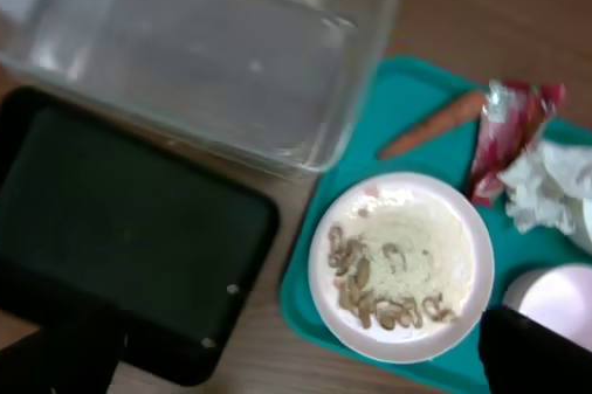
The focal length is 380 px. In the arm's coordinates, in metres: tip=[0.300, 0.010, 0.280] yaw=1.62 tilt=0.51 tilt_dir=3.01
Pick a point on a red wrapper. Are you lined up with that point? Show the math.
Red wrapper: at (518, 112)
Going straight down, the gripper lands at: (272, 230)
Error right in the picture ≈ 0.247 m
Error up in the picture ≈ 0.122 m
Picture right, in the arm's axes = (cos(yaw), sin(yaw)) = (cos(1.62), sin(1.62)) = (-0.049, 0.999)
Picture up, in the arm's axes = (-sin(yaw), cos(yaw)) = (-0.999, -0.049)
Move = error right × picture right + error up × picture up = 0.247 × (-0.049, 0.999) + 0.122 × (-0.999, -0.049) = (-0.134, 0.241) m
Goal = tip + move = (0.300, 0.010) + (-0.134, 0.241) = (0.166, 0.251) m
Distance to move = √((-0.134)² + 0.241²) = 0.276 m
Lined up (within 0.02 m)? 0.276 ≥ 0.02, so no
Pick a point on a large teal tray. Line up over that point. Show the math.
Large teal tray: at (414, 88)
Going straight down, the gripper lands at: (272, 230)
Error right in the picture ≈ 0.148 m
Error up in the picture ≈ 0.150 m
Picture right, in the arm's axes = (cos(yaw), sin(yaw)) = (cos(1.62), sin(1.62)) = (-0.049, 0.999)
Picture up, in the arm's axes = (-sin(yaw), cos(yaw)) = (-0.999, -0.049)
Move = error right × picture right + error up × picture up = 0.148 × (-0.049, 0.999) + 0.150 × (-0.999, -0.049) = (-0.157, 0.141) m
Goal = tip + move = (0.300, 0.010) + (-0.157, 0.141) = (0.143, 0.151) m
Distance to move = √((-0.157)² + 0.141²) = 0.211 m
Lined up already (within 0.02 m)? 0.211 ≥ 0.02, so no
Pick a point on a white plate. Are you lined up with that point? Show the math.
White plate: at (399, 346)
Going straight down, the gripper lands at: (272, 230)
Error right in the picture ≈ 0.128 m
Error up in the picture ≈ -0.115 m
Picture right, in the arm's axes = (cos(yaw), sin(yaw)) = (cos(1.62), sin(1.62)) = (-0.049, 0.999)
Picture up, in the arm's axes = (-sin(yaw), cos(yaw)) = (-0.999, -0.049)
Move = error right × picture right + error up × picture up = 0.128 × (-0.049, 0.999) + (-0.115) × (-0.999, -0.049) = (0.109, 0.134) m
Goal = tip + move = (0.300, 0.010) + (0.109, 0.134) = (0.409, 0.144) m
Distance to move = √(0.109² + 0.134²) = 0.173 m
Lined up (within 0.02 m)? 0.173 ≥ 0.02, so no
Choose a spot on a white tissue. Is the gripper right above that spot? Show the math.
White tissue: at (548, 178)
Going straight down, the gripper lands at: (272, 230)
Error right in the picture ≈ 0.260 m
Error up in the picture ≈ 0.054 m
Picture right, in the arm's axes = (cos(yaw), sin(yaw)) = (cos(1.62), sin(1.62)) = (-0.049, 0.999)
Picture up, in the arm's axes = (-sin(yaw), cos(yaw)) = (-0.999, -0.049)
Move = error right × picture right + error up × picture up = 0.260 × (-0.049, 0.999) + 0.054 × (-0.999, -0.049) = (-0.067, 0.257) m
Goal = tip + move = (0.300, 0.010) + (-0.067, 0.257) = (0.233, 0.267) m
Distance to move = √((-0.067)² + 0.257²) = 0.266 m
Lined up (within 0.02 m)? 0.266 ≥ 0.02, so no
